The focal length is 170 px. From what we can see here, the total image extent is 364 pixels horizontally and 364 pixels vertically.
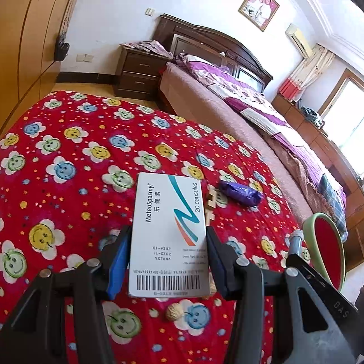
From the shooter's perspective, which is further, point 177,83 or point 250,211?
point 177,83

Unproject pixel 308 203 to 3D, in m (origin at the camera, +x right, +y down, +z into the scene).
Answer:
(0.608, 0.099, 0.657)

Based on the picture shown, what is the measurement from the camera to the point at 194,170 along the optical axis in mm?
274

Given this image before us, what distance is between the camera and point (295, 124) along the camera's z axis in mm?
2521

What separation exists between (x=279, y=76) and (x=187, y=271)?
3.54m

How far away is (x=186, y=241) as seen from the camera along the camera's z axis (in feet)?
0.34

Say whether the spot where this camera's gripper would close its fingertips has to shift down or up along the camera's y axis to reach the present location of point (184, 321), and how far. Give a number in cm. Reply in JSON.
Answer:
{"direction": "down", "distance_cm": 9.4}

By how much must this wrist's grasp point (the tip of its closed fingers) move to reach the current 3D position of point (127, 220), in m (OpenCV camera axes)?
(-0.047, 0.003, 0.040)

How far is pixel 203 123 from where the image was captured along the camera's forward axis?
41.36 inches

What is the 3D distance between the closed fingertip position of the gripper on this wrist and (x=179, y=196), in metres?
0.03

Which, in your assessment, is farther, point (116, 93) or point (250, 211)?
point (116, 93)

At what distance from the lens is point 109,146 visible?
0.748 ft

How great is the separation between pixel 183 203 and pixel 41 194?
0.15 metres

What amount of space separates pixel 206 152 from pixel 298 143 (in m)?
1.52

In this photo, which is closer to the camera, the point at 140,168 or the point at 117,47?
the point at 140,168

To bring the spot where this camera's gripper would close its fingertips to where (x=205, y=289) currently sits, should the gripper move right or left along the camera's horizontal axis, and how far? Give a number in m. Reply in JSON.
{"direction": "right", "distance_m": 0.024}

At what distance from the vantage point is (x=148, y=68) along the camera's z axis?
1.36 metres

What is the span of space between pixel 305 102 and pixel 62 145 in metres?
3.81

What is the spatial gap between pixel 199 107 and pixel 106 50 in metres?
1.24

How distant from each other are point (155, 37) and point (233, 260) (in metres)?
2.04

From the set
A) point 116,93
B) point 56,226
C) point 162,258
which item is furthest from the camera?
point 116,93

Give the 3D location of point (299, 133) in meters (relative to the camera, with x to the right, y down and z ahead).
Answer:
(2.120, -0.876, 2.477)

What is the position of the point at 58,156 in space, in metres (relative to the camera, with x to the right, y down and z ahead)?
(-0.156, -0.033, 0.176)

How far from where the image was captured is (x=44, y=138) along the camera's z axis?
0.18 metres

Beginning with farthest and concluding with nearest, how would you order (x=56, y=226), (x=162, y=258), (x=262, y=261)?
1. (x=262, y=261)
2. (x=56, y=226)
3. (x=162, y=258)

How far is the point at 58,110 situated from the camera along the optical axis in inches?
9.04

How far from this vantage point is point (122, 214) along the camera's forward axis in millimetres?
171
